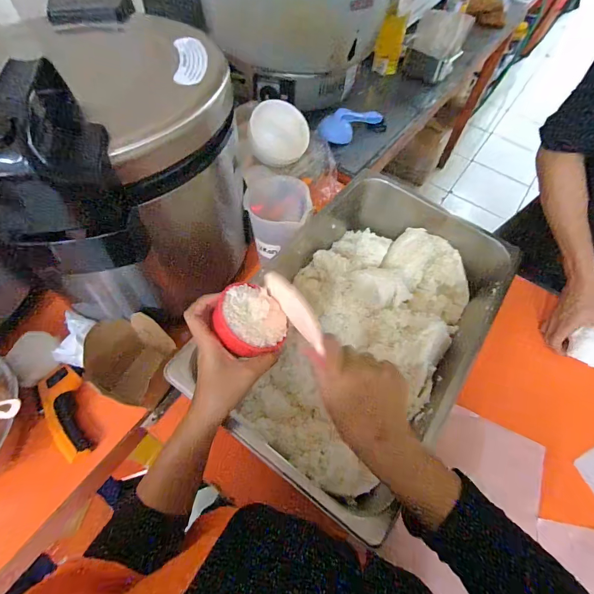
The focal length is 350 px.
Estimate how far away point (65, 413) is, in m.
0.526
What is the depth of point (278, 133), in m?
0.730
